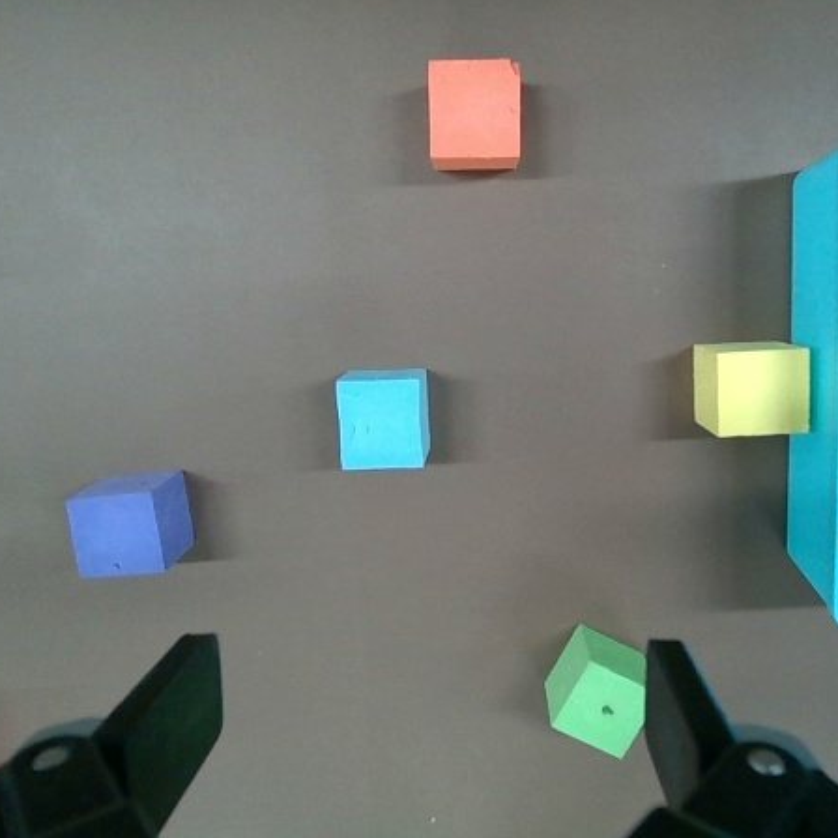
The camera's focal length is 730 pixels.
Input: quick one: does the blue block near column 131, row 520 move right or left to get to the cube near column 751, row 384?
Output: right
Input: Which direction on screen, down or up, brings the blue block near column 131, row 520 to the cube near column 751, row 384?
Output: up
